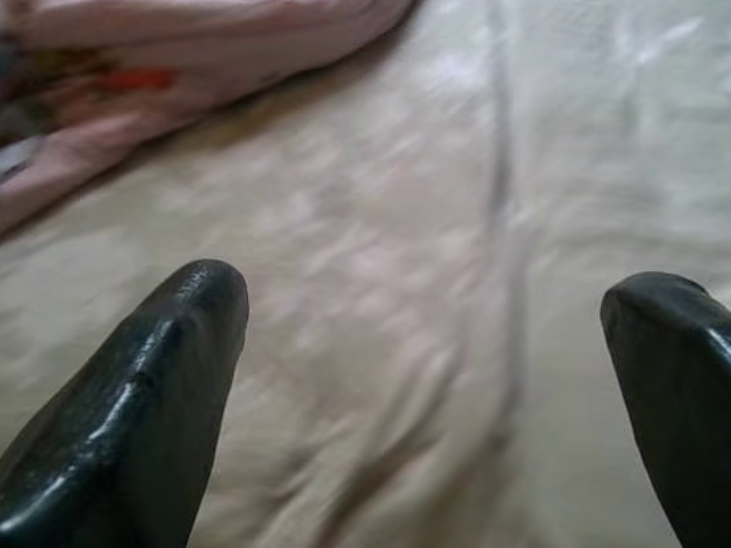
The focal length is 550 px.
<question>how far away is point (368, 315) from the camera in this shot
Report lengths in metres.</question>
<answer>0.430 m.</answer>
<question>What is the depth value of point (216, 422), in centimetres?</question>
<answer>9.1 cm.</answer>
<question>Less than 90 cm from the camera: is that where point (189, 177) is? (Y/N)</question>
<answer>Y.</answer>
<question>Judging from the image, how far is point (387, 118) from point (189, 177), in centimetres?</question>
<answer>21.5 cm.</answer>
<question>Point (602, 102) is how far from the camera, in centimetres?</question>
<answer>59.9 cm.</answer>
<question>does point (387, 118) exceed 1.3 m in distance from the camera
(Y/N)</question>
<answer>N.</answer>
